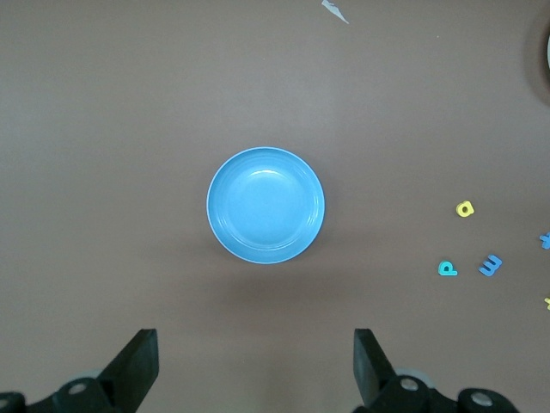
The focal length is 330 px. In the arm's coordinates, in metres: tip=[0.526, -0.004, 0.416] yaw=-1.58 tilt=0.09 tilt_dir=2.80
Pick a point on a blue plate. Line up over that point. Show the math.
Blue plate: pixel (265, 205)
Spot straight below the gripper: (278, 204)
Gap right in the picture ≈ -0.022 m
Gap up in the picture ≈ -0.001 m
Picture right, in the arm's axes = (cos(yaw), sin(yaw)) = (cos(-1.58), sin(-1.58)) = (-0.009, -1.000)
Picture up, in the arm's axes = (-sin(yaw), cos(yaw)) = (1.000, -0.009)
Move = gap right × picture right + gap up × picture up = -0.022 × (-0.009, -1.000) + (-0.001) × (1.000, -0.009) = (-0.001, 0.022) m
New position = tip + move = (0.526, -0.004) + (-0.001, 0.022) = (0.525, 0.018) m
Length of the move = √((-0.001)² + 0.022²) = 0.022 m
Lined up to begin with (within 0.02 m)? 0.022 ≥ 0.02, so no
